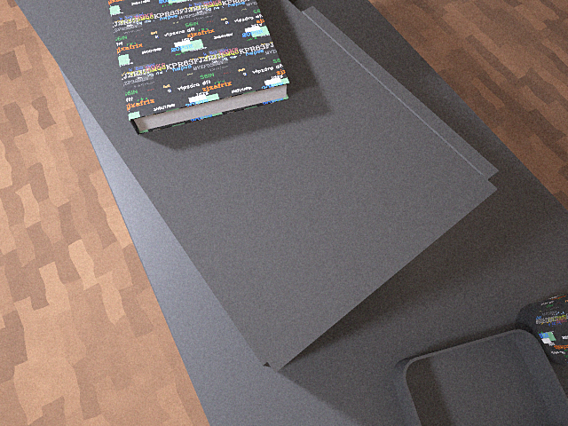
Give me the depth of pixel x=278, y=252.
[A] 24.0 centimetres
[B] 6.7 centimetres
[C] 12.7 centimetres
[D] 45.4 centimetres
A
Give me the depth of pixel x=40, y=201.
[A] 261.3 centimetres
[B] 545.2 centimetres
[C] 60.0 centimetres
[D] 125.3 centimetres
D
Give me the depth of pixel x=533, y=390.
[A] 42.2 centimetres
[B] 23.0 centimetres
A
Give me the depth of pixel x=354, y=141.
[A] 54.5 centimetres
[B] 38.8 centimetres
[C] 27.7 centimetres
[D] 19.7 centimetres
C
Give me the depth of pixel x=93, y=11.
[A] 6.8 centimetres
[B] 14.9 centimetres
[C] 72.0 centimetres
[D] 32.8 centimetres
D
